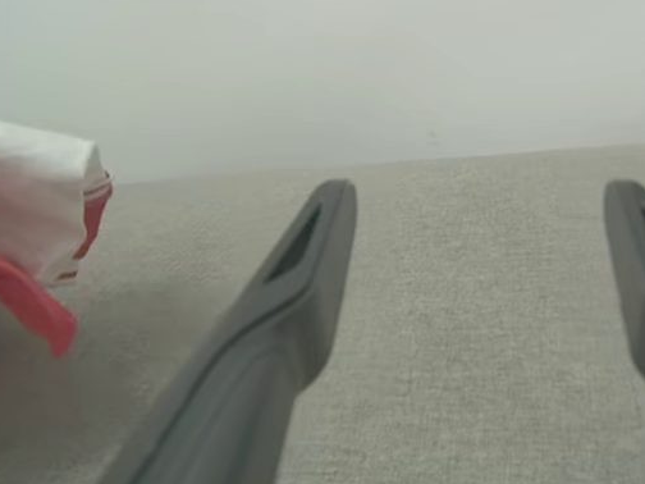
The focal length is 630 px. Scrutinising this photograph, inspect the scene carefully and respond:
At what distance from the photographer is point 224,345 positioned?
0.270ft

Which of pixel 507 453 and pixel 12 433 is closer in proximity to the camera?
pixel 507 453

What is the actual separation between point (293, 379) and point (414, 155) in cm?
55.8

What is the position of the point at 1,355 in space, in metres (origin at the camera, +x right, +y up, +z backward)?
(-0.155, -0.054, -0.360)

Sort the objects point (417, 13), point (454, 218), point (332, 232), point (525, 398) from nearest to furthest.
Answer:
point (332, 232), point (525, 398), point (454, 218), point (417, 13)

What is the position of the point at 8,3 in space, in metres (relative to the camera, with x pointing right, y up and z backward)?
(-0.302, 0.235, -0.662)

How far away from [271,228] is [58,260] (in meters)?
0.152

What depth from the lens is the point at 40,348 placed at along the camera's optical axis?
356mm

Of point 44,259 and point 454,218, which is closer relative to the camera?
point 44,259

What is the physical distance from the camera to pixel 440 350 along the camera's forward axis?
0.899ft

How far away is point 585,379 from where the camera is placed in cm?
23.9

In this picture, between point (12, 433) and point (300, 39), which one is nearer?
point (12, 433)

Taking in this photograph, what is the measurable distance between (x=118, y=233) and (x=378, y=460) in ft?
0.907

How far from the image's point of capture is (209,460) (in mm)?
71

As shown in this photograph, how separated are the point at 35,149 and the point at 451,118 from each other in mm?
421

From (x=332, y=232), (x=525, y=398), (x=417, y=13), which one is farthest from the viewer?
(x=417, y=13)

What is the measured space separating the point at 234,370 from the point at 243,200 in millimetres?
381

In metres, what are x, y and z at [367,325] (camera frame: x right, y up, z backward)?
(0.022, -0.038, -0.300)

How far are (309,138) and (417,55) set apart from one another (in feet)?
0.483

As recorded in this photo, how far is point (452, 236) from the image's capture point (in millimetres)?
346

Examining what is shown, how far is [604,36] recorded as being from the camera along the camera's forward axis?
50.2cm

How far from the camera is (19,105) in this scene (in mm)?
727

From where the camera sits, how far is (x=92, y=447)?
0.946ft
